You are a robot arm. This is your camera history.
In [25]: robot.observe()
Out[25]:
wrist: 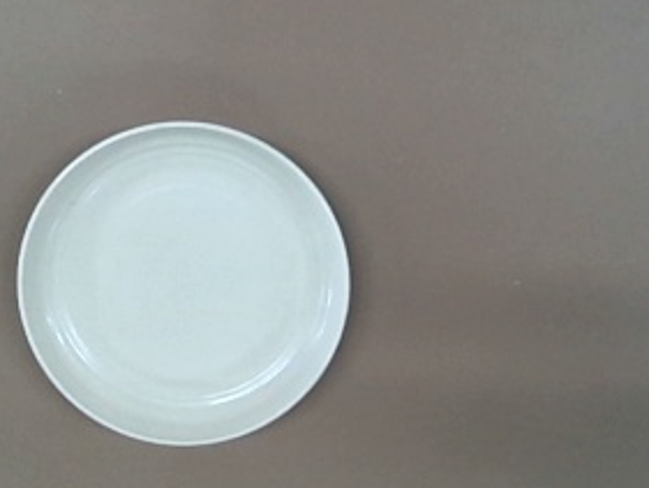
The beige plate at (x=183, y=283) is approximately 200 mm in width.
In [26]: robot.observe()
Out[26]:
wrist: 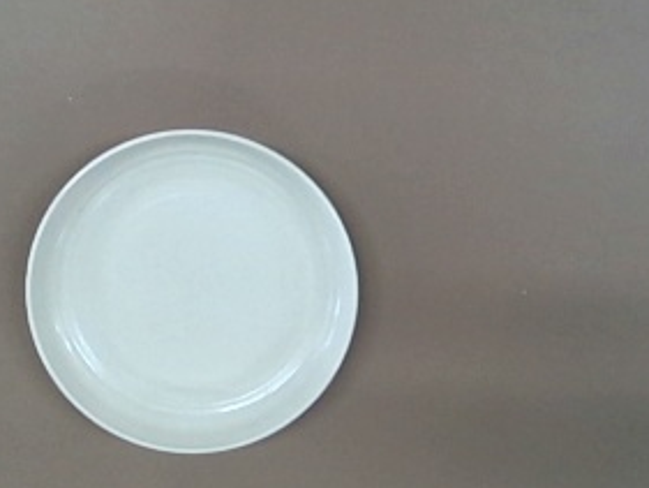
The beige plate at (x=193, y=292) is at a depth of 556 mm.
